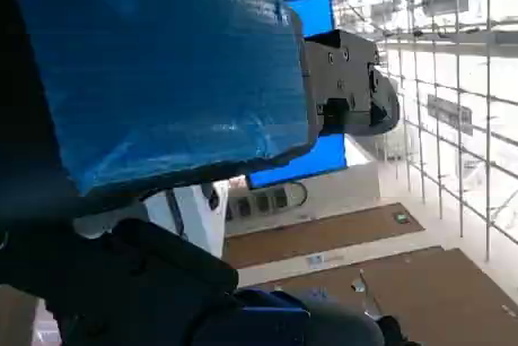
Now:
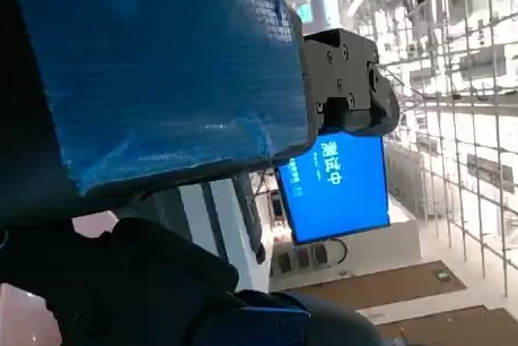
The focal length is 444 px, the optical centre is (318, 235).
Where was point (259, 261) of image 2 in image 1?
[212, 207]
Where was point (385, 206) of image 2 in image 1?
[342, 148]
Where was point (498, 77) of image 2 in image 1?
[460, 13]
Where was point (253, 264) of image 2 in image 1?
[206, 213]
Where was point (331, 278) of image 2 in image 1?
[292, 222]
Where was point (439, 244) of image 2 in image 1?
[398, 186]
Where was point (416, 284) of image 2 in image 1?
[376, 226]
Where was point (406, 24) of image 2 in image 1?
out of view
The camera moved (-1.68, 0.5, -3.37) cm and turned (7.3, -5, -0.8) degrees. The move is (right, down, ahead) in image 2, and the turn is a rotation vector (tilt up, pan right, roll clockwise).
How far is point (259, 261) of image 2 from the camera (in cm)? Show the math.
Same point in image 1: (212, 207)
Lens distortion: small
Corrected for the turn = (212, 207) rotated by (-7.3, 5, 0.8) degrees = (252, 262)
Shift in x = 252 - 259 = -7 px, too small to triangulate
Estimated depth ≈ 147.6 cm
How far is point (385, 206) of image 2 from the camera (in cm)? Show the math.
Same point in image 1: (342, 148)
Lens distortion: small
Corrected for the turn = (342, 148) rotated by (-7.3, 5, 0.8) degrees = (381, 206)
Shift in x = 381 - 385 = -4 px, too small to triangulate
Estimated depth ≈ 151.6 cm
